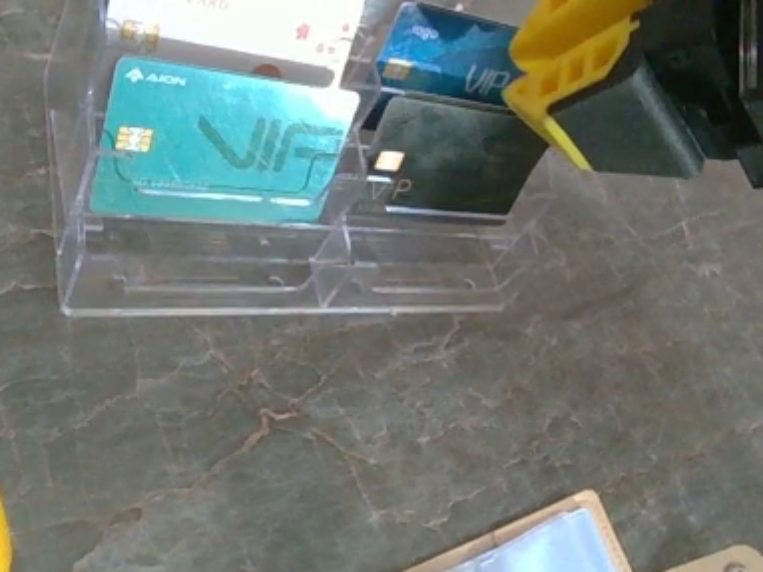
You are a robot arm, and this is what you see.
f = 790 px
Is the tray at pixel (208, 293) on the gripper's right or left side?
left
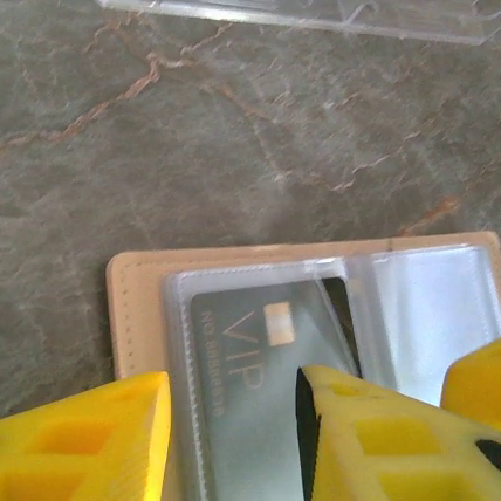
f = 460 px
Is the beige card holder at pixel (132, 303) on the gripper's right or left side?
left
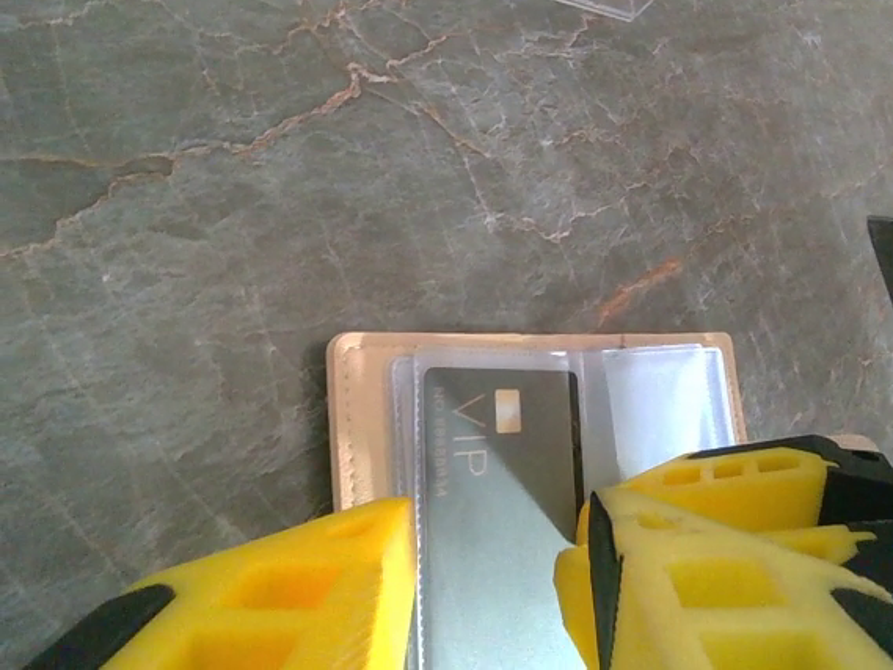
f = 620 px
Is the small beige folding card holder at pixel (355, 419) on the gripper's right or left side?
left
